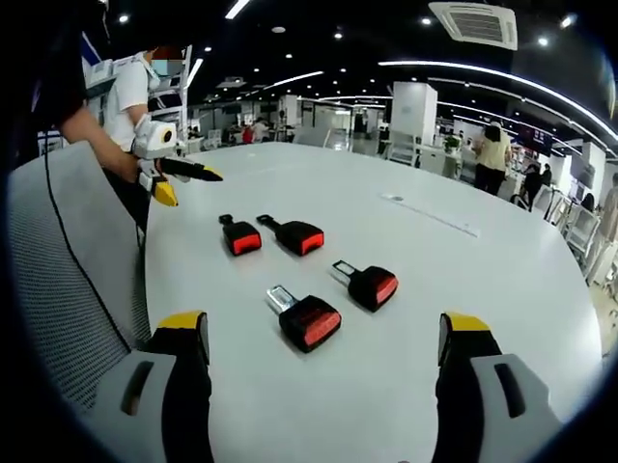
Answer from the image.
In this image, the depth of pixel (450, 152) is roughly 2.79 meters.
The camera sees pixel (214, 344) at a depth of 0.17 meters.
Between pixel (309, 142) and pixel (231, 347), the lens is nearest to pixel (231, 347).
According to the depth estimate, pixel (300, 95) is 6.05 meters from the camera.
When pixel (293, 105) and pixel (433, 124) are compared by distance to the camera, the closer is pixel (433, 124).
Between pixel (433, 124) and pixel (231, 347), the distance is 4.69 meters.
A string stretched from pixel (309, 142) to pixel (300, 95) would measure 5.90 meters.
